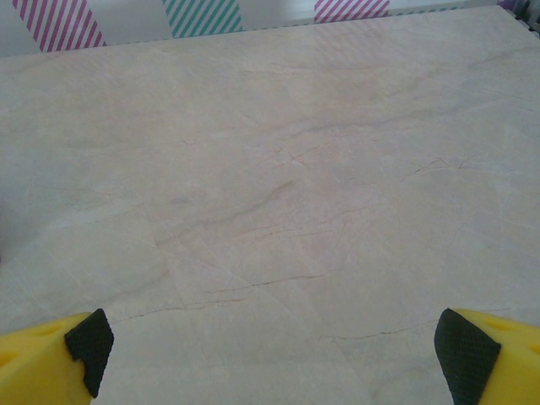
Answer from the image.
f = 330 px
Prompt: depth from camera for the spot at (275, 207)
Report lengths in cm.
Response: 21.1 centimeters.

Prompt: depth from camera for the spot at (16, 178)
Report lengths in cm.
Response: 25.3 centimeters.

Prompt: depth from camera for the spot at (483, 344)
Report lengths in cm.
Response: 7.4 centimeters.

Prompt: depth from camera for the spot at (364, 353)
Report lengths in cm.
Response: 15.1 centimeters.

Prompt: depth from camera for the spot at (450, 39)
Report lengths in cm.
Response: 32.7 centimeters.

Prompt: depth from camera for the spot at (202, 199)
Report lengths in cm.
Response: 22.1 centimeters.

